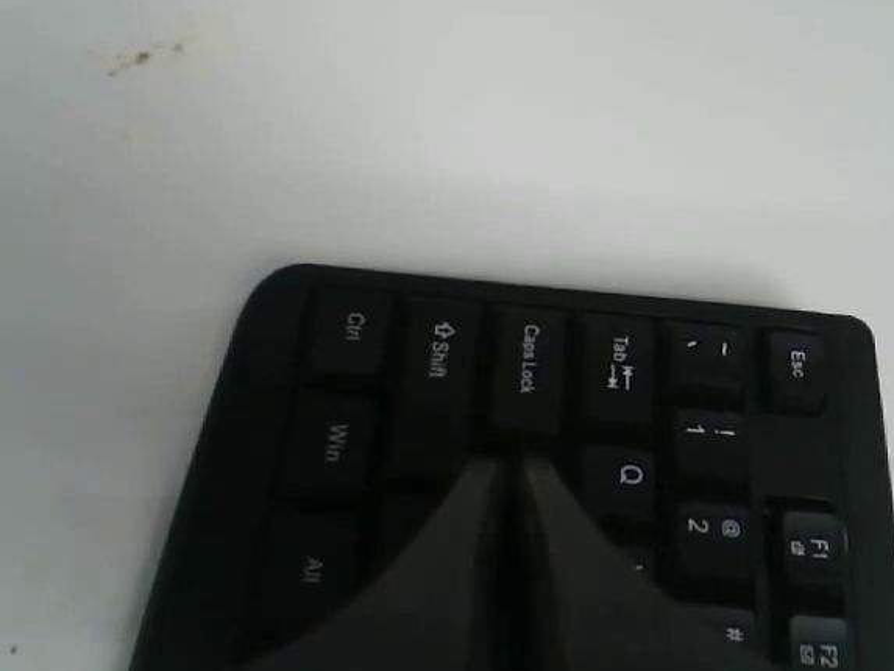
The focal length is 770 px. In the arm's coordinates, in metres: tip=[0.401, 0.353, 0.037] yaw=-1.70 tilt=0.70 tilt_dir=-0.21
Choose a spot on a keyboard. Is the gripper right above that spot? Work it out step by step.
Keyboard: pixel (712, 431)
Where the gripper would land: (486, 567)
Gap right in the picture ≈ 0.044 m
Gap up in the picture ≈ 0.026 m
Picture right, in the arm's axes = (cos(yaw), sin(yaw)) = (cos(-1.70), sin(-1.70)) = (-0.129, -0.992)
Picture up, in the arm's axes = (-sin(yaw), cos(yaw)) = (0.992, -0.129)
Move = gap right × picture right + gap up × picture up = 0.044 × (-0.129, -0.992) + 0.026 × (0.992, -0.129) = (0.020, -0.047) m
New position = tip + move = (0.401, 0.353) + (0.020, -0.047) = (0.421, 0.306) m
Distance to move = √(0.020² + (-0.047)²) = 0.051 m
Lined up (within 0.02 m)? 0.051 ≥ 0.02, so no
